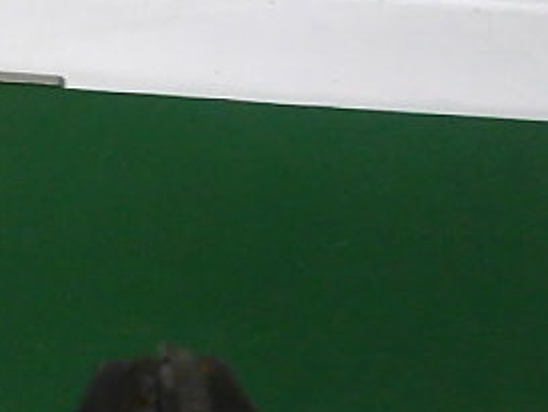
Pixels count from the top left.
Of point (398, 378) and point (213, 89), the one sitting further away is point (213, 89).
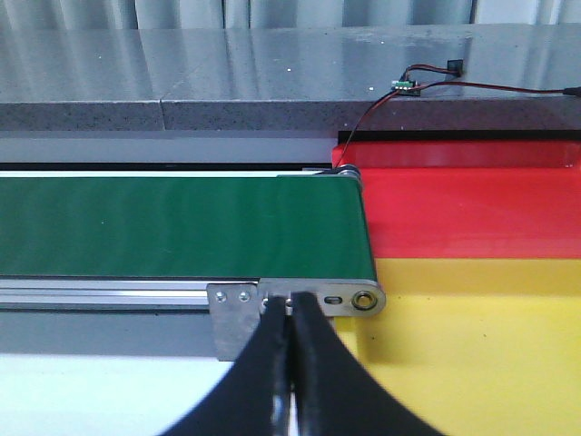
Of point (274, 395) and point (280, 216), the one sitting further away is point (280, 216).
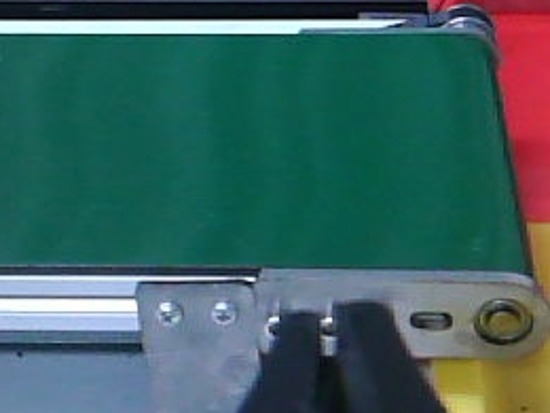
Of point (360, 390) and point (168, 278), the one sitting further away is point (168, 278).
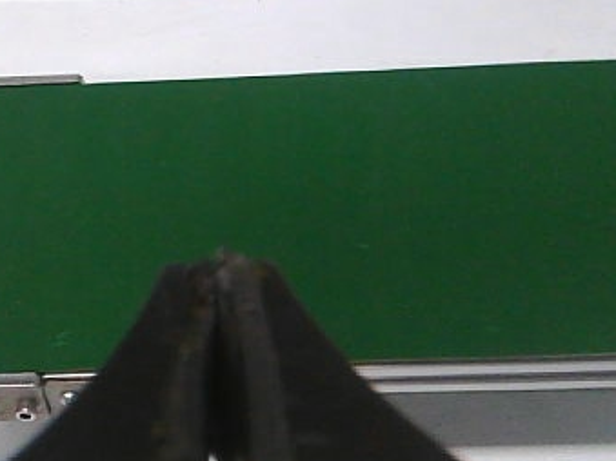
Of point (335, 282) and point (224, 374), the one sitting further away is point (335, 282).
